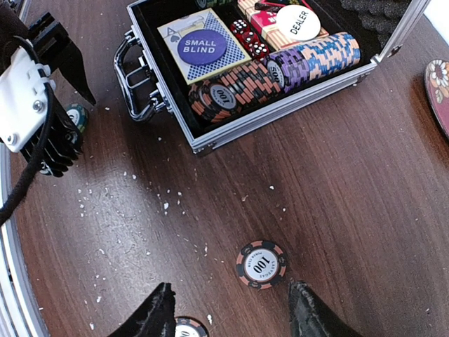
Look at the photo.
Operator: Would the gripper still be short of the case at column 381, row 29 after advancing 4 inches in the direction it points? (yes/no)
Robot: yes
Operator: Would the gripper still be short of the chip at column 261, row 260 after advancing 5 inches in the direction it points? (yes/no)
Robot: no
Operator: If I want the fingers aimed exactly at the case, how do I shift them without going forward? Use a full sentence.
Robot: Pointing the fingers straight at the case calls for a shift of 5.9 inches right and 5.6 inches up.
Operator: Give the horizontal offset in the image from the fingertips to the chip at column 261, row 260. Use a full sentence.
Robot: Lining my fingers up with the chip at column 261, row 260 takes a sideways move of 1.0 inches right.
